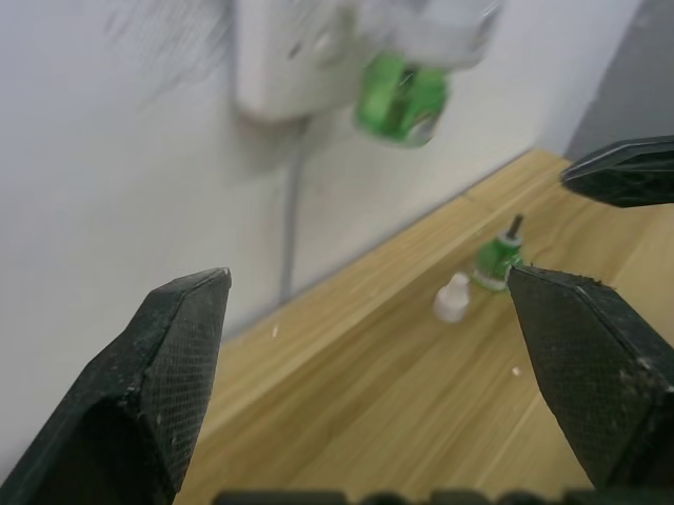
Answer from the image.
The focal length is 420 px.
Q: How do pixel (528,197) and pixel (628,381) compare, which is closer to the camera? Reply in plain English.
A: Comparing pixel (528,197) with pixel (628,381), the nearer to the camera is pixel (628,381).
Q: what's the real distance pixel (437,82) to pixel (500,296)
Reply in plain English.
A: The distance of pixel (437,82) from pixel (500,296) is about 0.253 m.
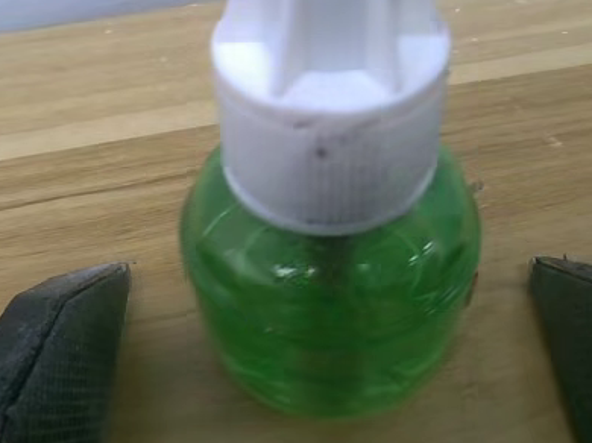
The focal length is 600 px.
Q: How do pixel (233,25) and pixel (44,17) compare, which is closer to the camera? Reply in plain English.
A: Comparing pixel (233,25) with pixel (44,17), the nearer to the camera is pixel (233,25).
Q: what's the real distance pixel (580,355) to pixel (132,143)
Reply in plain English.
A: The distance of pixel (580,355) from pixel (132,143) is about 0.105 m.
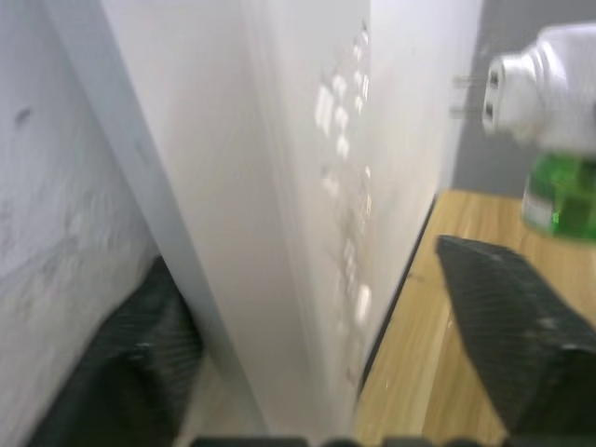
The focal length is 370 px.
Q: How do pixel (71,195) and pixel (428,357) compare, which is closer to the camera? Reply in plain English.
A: Comparing pixel (71,195) with pixel (428,357), the nearer to the camera is pixel (71,195).
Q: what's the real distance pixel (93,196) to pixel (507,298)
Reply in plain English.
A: The distance of pixel (93,196) from pixel (507,298) is about 0.080 m.
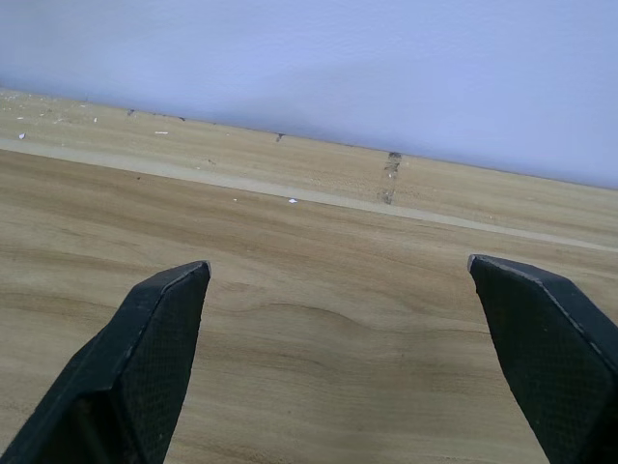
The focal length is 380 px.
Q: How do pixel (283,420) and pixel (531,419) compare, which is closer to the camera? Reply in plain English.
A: Comparing pixel (283,420) with pixel (531,419), the nearer to the camera is pixel (531,419).
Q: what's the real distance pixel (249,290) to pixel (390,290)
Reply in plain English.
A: The distance of pixel (249,290) from pixel (390,290) is about 0.066 m.
